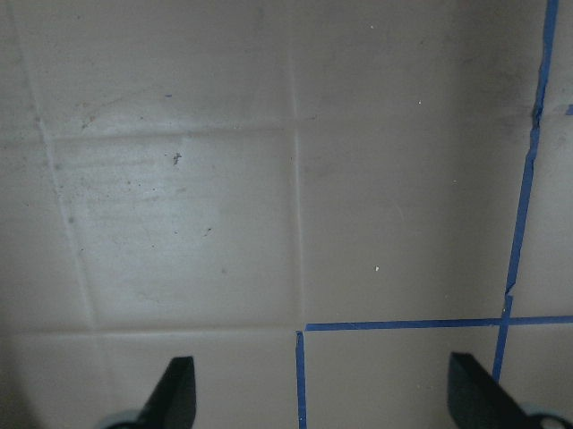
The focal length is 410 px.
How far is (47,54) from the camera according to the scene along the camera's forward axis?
0.390m

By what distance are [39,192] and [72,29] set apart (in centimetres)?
17.4

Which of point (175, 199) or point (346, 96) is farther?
point (175, 199)

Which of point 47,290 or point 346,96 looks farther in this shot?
point 47,290

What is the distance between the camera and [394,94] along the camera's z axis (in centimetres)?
39.4

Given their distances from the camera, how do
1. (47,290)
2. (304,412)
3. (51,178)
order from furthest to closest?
1. (304,412)
2. (47,290)
3. (51,178)

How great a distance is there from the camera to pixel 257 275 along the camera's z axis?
46.7cm

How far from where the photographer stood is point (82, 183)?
437mm

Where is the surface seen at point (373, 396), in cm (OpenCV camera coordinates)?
(10.5, 23.1, 52.2)

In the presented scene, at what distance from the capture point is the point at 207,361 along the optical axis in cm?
51.3

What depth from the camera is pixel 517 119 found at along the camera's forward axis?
0.401 meters

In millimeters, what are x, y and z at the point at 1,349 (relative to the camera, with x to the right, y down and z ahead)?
(-359, 168, 512)

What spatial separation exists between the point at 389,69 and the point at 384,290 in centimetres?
23.8

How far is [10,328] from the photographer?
0.501 meters

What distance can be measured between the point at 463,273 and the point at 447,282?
0.020m

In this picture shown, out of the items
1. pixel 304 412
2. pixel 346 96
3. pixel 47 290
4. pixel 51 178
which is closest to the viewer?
pixel 346 96

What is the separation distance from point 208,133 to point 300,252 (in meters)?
0.160

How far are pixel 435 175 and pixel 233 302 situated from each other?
0.865 feet

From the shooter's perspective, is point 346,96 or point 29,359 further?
point 29,359

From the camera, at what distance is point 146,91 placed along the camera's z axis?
401 millimetres

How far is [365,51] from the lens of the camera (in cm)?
38.1

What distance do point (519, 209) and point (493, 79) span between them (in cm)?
13.9

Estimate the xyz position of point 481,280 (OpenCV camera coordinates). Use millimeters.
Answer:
(213, 74, 462)
